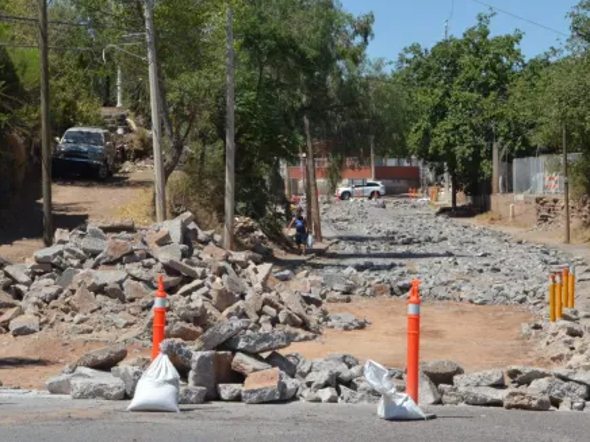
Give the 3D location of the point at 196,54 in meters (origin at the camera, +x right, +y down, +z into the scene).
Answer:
(-3.60, -6.10, 43.18)

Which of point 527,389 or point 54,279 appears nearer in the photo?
point 527,389

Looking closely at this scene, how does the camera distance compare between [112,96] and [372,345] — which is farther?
[112,96]

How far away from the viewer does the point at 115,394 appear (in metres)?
12.4

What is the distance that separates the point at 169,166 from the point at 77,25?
5.88m

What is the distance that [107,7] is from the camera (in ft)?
133

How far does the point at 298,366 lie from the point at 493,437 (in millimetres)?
4101

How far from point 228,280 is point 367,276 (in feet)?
40.2

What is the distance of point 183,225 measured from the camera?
2984 centimetres

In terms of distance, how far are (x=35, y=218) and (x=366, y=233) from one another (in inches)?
1034

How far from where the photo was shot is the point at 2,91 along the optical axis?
37.8 metres

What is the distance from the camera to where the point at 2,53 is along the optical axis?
3886 cm

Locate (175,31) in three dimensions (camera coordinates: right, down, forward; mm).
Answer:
(-4166, -6587, 40918)

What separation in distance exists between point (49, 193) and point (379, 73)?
1033 inches

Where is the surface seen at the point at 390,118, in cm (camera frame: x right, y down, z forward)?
(450, -485, 5545)

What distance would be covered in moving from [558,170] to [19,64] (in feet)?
95.8

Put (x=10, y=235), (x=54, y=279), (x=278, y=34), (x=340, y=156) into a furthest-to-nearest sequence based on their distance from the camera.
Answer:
(x=340, y=156) → (x=278, y=34) → (x=10, y=235) → (x=54, y=279)

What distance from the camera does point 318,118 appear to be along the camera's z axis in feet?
170

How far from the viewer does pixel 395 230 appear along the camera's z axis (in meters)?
65.3

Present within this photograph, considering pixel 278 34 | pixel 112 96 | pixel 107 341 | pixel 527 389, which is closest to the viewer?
pixel 527 389

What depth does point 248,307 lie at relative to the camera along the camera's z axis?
22.5 meters

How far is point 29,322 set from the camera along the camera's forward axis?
2055 centimetres
